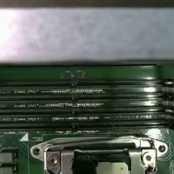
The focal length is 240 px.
Work out how far the point at (x=92, y=143) is from the camera's viewpoint. Measure in m.
0.179 m from the camera.
Taking depth into account, what's the distance between the point at (x=147, y=153) and the point at (x=42, y=78)? Measure in m.
approx 0.096 m
Find the depth of the point at (x=12, y=132). Measure in m.
Somewhere near 0.176 m.
Tell me how far into the scene the point at (x=147, y=153) sits, measured from the camera. Measure in m.
The camera is 0.180 m from the point at (x=147, y=153).
